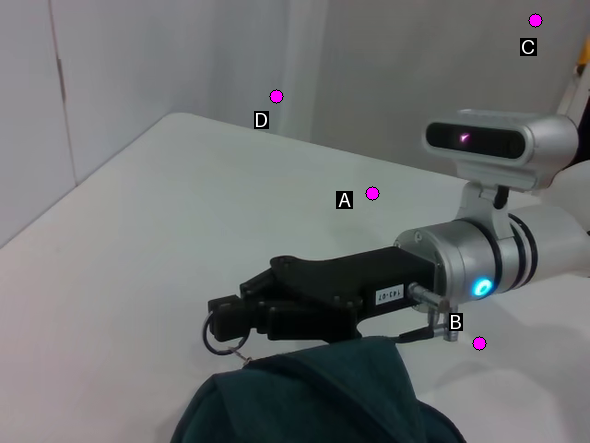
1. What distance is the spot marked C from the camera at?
127.7 centimetres
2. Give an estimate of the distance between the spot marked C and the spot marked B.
102.5 centimetres
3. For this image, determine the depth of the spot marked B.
51.2 centimetres
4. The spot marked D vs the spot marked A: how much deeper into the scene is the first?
51.0 centimetres
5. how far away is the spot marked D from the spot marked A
57.6 centimetres
